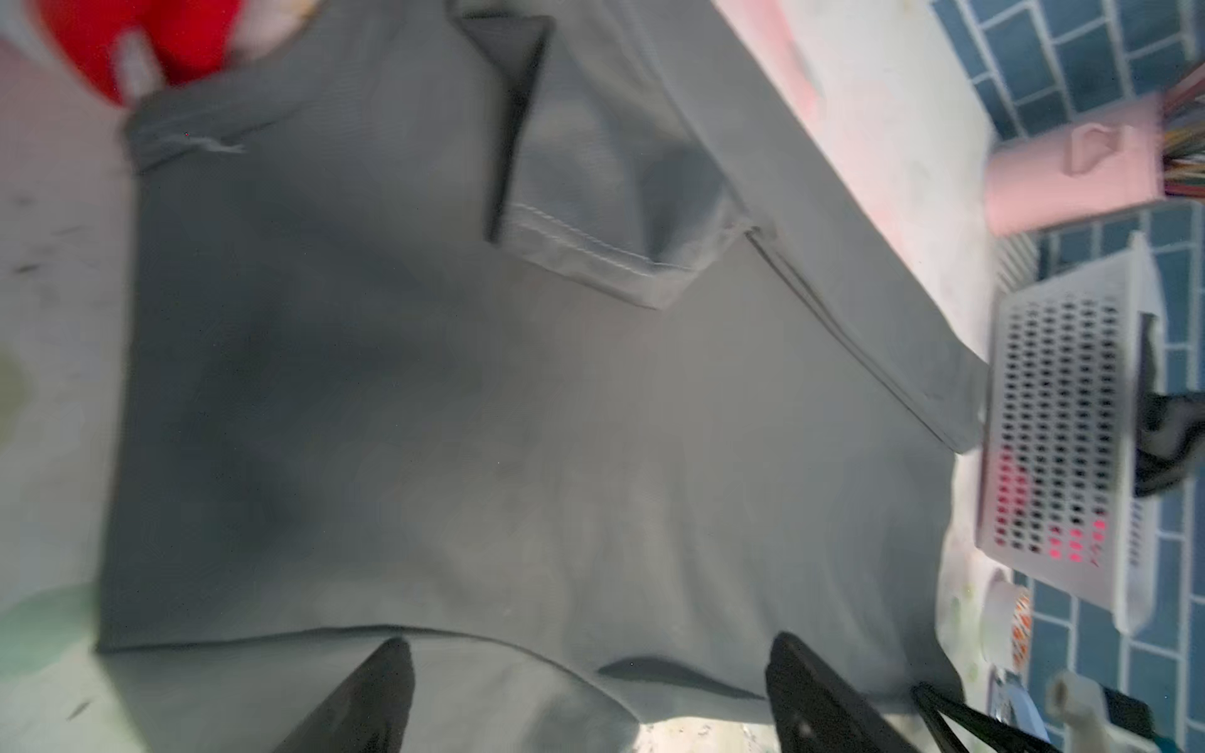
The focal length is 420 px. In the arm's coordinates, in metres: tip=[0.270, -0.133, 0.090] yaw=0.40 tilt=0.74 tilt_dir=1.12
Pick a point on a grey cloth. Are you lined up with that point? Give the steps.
Grey cloth: pixel (583, 448)
Where the gripper would land if lowered vertically: (463, 554)
Error right in the image ≈ 0.053 m
Error up in the image ≈ 0.034 m
Image right, in the arm's axes = (cos(yaw), sin(yaw)) = (cos(0.40), sin(0.40)) = (0.921, 0.389)
Image up, in the arm's axes = (-sin(yaw), cos(yaw)) = (-0.389, 0.921)
Move = error right * image right + error up * image up = 0.053 * (0.921, 0.389) + 0.034 * (-0.389, 0.921) = (0.036, 0.052) m
Goal = tip + move = (0.270, -0.133) + (0.036, 0.052) = (0.306, -0.081) m
Distance to move = sqrt(0.036^2 + 0.052^2) = 0.063 m
Lined up (within 0.02 m)? 0.063 >= 0.02, so no
